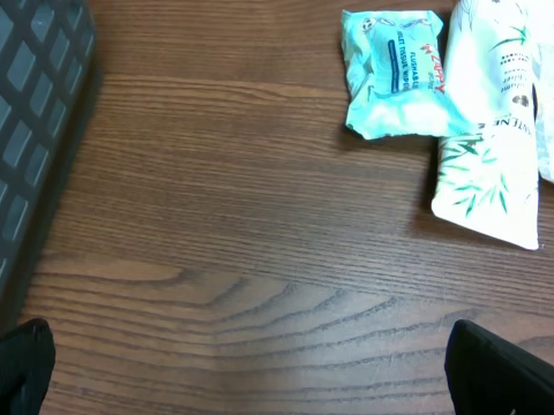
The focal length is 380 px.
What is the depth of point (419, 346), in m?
0.22
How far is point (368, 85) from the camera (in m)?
0.26
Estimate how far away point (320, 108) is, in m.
0.29
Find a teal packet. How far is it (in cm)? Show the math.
Position in the image: (399, 104)
Endpoints: (347, 75), (442, 71)
Size in the image = √((442 - 347)² + (75 - 71)²) = 95 px
True size ≈ 6.7 cm
Depth = focal length × true size / size in the image = 380 × 6.7 / 95 = 26.8 cm
